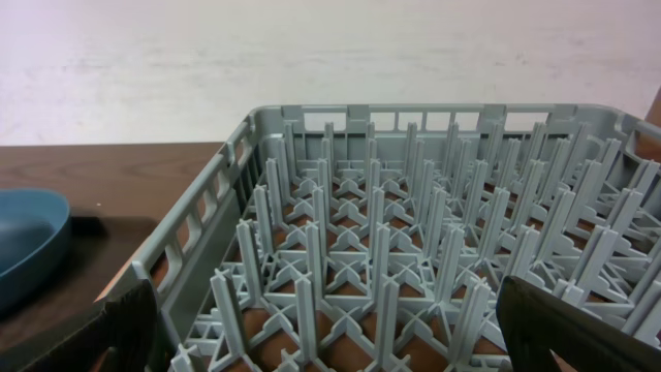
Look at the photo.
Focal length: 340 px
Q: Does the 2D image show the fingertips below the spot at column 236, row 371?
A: no
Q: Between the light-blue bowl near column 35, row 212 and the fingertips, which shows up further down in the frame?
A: the fingertips
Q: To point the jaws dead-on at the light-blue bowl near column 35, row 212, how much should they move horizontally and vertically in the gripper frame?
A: left by 34.2 cm, down by 11.9 cm
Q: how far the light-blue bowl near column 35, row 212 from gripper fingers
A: roughly 44.8 cm
